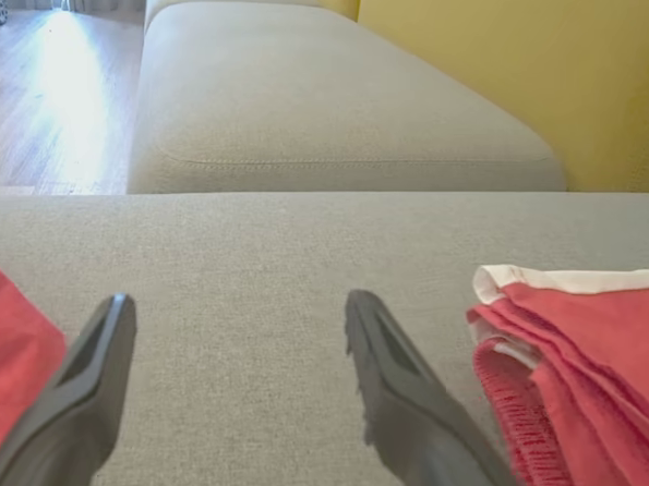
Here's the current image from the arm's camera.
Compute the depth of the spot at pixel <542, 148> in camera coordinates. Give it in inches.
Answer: ~31 inches
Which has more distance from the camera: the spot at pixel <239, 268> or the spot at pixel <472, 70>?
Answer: The spot at pixel <472, 70>
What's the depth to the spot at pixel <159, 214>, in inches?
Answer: ~16 inches
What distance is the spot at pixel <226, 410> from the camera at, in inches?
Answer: ~10 inches
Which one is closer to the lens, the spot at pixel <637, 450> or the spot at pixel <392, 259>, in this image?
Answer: The spot at pixel <637, 450>
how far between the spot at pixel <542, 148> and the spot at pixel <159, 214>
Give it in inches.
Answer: ~22 inches
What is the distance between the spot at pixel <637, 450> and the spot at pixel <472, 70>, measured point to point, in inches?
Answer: ~37 inches
